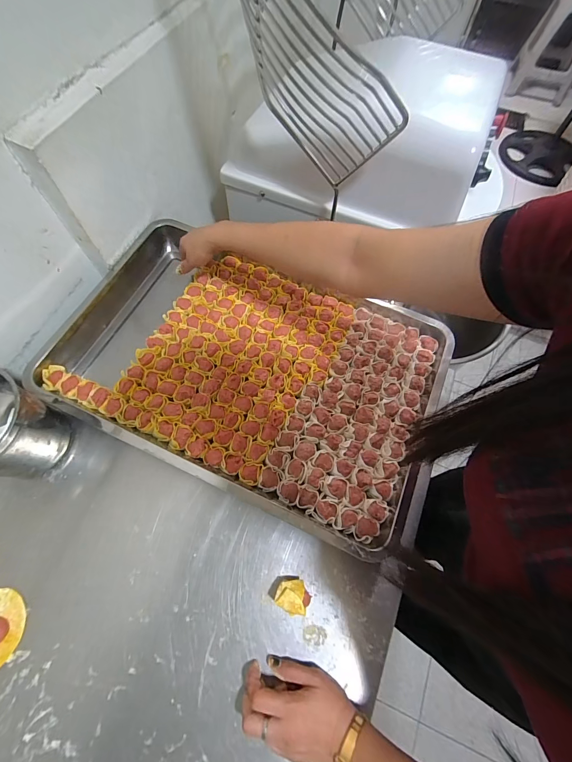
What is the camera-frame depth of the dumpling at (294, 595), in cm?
41.0
